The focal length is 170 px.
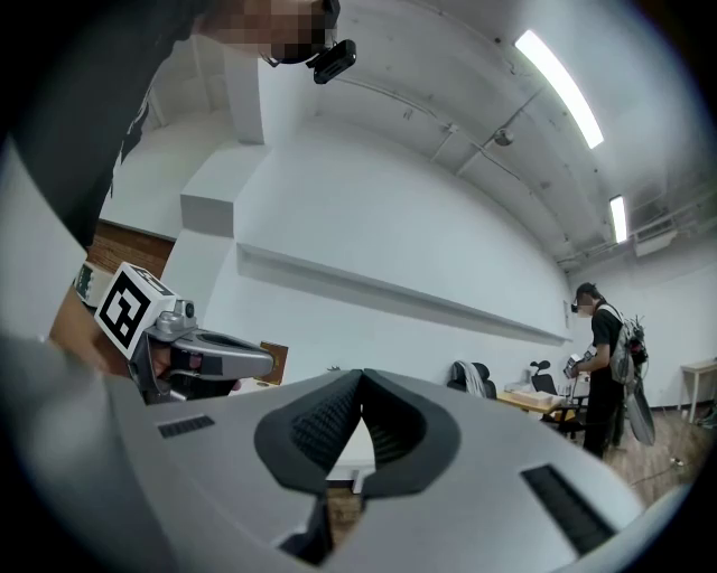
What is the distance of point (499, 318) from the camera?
1.33 meters

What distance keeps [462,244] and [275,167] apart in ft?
5.33

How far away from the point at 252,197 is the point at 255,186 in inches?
2.93

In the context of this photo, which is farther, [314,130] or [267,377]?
[314,130]

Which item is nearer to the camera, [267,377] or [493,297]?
[267,377]

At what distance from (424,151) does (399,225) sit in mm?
1262

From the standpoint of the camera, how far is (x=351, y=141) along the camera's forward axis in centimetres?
133.6

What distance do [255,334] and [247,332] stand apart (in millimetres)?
57

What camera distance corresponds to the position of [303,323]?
3.265ft

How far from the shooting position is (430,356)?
3.799ft

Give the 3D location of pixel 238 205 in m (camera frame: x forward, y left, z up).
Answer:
(0.754, 0.670, 0.439)

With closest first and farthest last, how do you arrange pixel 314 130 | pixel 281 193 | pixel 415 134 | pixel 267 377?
1. pixel 267 377
2. pixel 281 193
3. pixel 314 130
4. pixel 415 134

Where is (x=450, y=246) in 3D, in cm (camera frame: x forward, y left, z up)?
(128.5, -74.5, 32.2)

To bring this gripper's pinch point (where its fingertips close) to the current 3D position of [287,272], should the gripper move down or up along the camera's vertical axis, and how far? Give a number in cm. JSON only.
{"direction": "up", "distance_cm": 13.8}

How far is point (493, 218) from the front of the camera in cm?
166.8

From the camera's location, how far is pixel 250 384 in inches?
28.89

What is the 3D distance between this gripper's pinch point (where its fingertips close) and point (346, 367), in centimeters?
100.6

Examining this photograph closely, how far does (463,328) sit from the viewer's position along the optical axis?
129.6 cm

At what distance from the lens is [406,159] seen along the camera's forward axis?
1.47m

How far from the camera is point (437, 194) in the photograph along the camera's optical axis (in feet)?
4.72

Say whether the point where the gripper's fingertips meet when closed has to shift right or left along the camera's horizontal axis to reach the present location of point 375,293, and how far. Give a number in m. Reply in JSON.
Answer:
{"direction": "right", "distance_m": 0.112}

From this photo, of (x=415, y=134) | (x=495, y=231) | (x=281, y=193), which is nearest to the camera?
(x=281, y=193)

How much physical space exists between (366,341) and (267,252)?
0.83m

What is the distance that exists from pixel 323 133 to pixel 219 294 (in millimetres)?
1647

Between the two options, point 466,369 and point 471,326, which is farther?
point 471,326

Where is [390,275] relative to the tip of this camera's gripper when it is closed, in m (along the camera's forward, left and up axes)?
(0.947, -0.194, 0.114)

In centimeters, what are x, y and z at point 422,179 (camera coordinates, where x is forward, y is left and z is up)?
(144.2, -60.7, 103.8)
